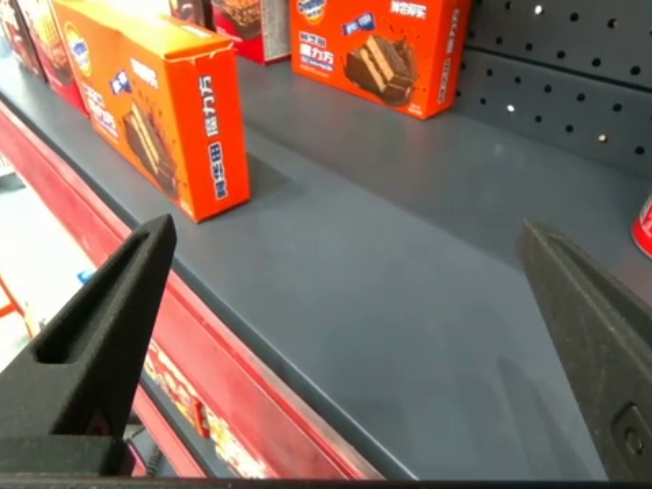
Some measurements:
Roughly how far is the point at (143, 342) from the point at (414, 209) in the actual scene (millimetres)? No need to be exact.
Around 230 millimeters.
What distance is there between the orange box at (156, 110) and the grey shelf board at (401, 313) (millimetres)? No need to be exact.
Around 183 millimeters.
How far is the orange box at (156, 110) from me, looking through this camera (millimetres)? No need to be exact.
Around 260 millimeters.
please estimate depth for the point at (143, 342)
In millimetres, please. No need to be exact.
Around 99 millimeters.
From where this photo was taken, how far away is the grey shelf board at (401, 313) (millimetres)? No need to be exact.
Around 239 millimeters.
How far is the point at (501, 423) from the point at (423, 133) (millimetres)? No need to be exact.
Around 250 millimeters.
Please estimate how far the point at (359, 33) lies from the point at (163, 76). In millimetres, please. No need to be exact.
Around 236 millimeters.
